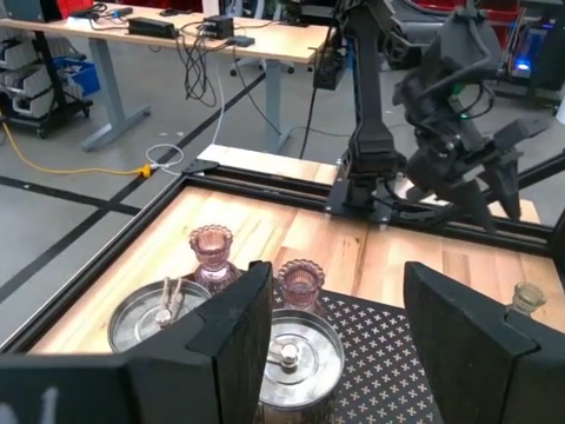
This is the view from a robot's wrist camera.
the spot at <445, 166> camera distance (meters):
0.42
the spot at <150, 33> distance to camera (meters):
2.47
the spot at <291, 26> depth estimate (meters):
2.84
